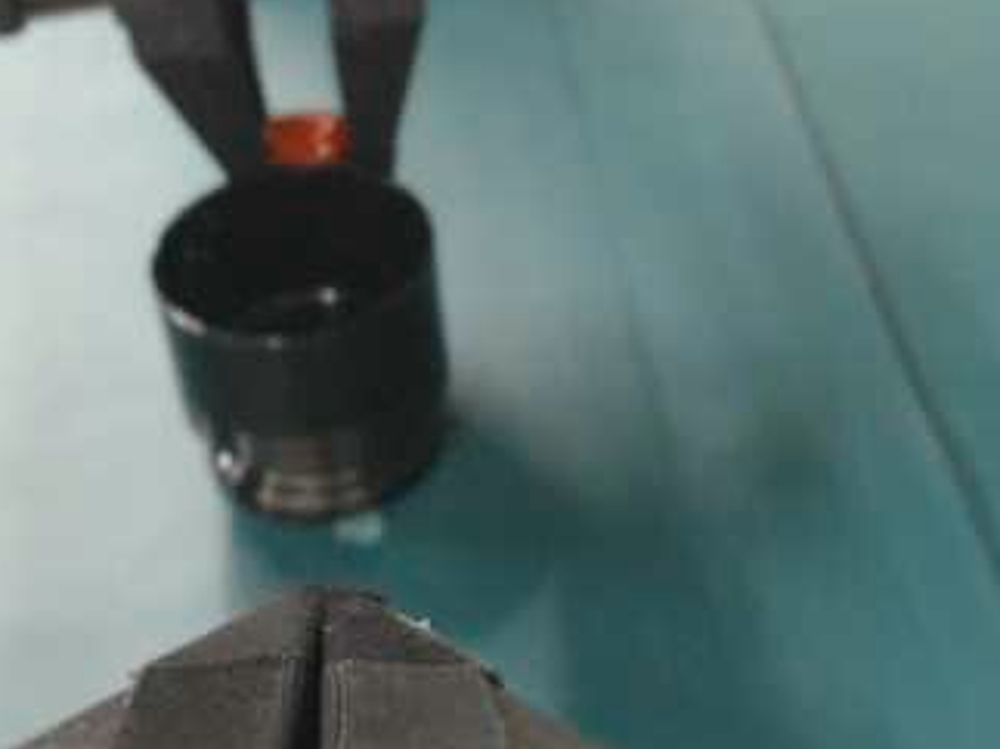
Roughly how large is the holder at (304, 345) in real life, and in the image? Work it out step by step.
Actual size ≈ 9.1 cm
Edge pixels: (282, 166), (323, 519)
Apparent size = √((323 − 282)² + (519 − 166)²) = 355 px
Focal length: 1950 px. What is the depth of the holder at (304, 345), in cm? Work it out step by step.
Distance = focal length × actual size / apparent size = 1950 × 9.1 / 355 = 50.0 cm
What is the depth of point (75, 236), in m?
0.63
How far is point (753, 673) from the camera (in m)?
0.46
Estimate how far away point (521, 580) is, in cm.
49.1
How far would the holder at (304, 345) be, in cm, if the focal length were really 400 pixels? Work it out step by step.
Distance = focal length × actual size / apparent size = 400 × 9.1 / 355 = 10.3 cm
